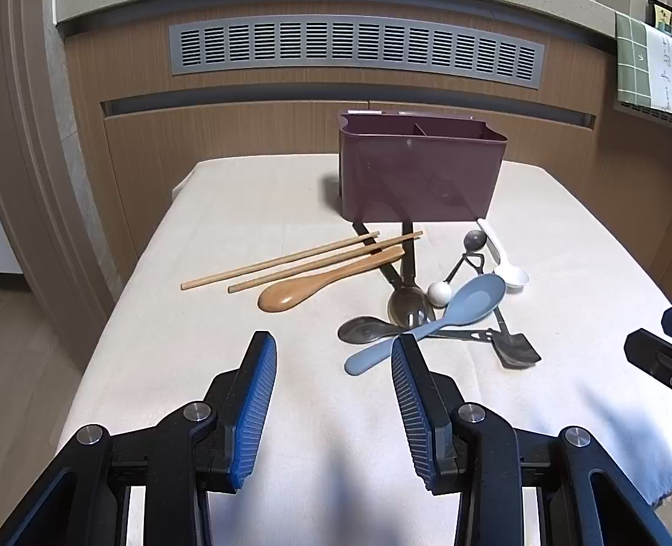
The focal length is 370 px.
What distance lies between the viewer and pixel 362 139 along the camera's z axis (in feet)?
1.12

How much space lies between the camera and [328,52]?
0.46 metres

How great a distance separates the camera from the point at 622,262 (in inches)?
13.97

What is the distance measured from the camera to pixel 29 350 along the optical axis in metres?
0.80

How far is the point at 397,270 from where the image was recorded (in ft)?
1.11

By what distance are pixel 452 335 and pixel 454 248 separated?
0.12 metres

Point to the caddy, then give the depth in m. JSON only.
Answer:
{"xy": [420, 183], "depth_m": 0.376}

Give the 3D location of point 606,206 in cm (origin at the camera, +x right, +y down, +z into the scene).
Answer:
(58.7, -13.1, 62.9)

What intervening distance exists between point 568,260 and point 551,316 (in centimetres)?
10.8

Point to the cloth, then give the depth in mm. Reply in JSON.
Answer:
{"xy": [235, 224], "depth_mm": 395}

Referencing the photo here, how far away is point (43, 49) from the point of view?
0.33m

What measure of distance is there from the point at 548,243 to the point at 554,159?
0.29 m

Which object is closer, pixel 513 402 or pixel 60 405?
pixel 513 402

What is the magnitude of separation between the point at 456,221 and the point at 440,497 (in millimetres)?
311

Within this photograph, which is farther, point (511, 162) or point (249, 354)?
point (511, 162)

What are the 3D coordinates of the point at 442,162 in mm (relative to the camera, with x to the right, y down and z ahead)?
(111, -114, 360)

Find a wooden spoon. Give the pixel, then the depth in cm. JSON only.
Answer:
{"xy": [324, 281], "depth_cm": 31.9}

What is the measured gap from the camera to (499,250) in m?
0.36

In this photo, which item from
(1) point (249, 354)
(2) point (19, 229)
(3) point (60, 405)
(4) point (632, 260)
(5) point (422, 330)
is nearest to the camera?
(1) point (249, 354)

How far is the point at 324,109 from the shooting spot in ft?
1.68
